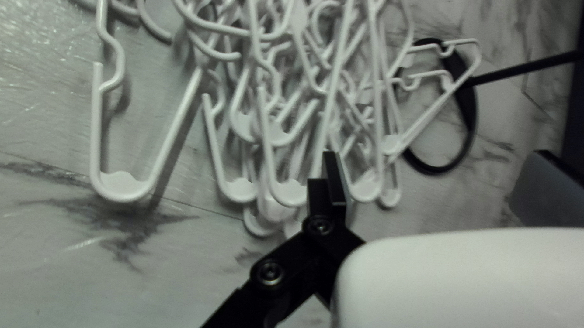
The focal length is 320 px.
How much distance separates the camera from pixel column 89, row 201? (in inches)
6.9
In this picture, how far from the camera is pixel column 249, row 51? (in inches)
8.3
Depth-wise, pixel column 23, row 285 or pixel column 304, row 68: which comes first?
pixel column 23, row 285
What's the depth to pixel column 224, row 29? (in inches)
7.7
